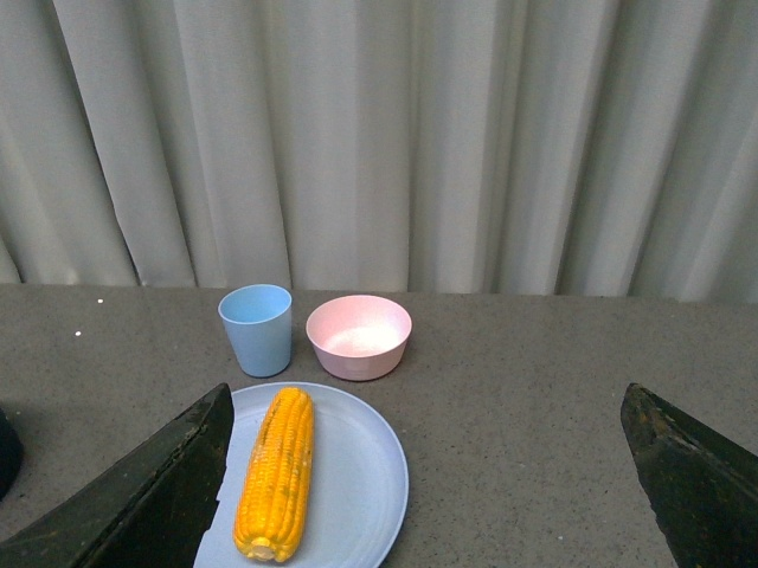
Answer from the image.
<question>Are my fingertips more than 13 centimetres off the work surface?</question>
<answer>Yes.</answer>
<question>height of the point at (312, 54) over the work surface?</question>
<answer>Roughly 31.3 centimetres.</answer>
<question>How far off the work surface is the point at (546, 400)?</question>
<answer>Roughly 0.0 centimetres.</answer>
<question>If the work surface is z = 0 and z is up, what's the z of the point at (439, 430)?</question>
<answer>Roughly 0.0 centimetres.</answer>
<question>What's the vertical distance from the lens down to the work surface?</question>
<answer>Roughly 35.0 centimetres.</answer>
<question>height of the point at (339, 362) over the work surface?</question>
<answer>Roughly 3.2 centimetres.</answer>
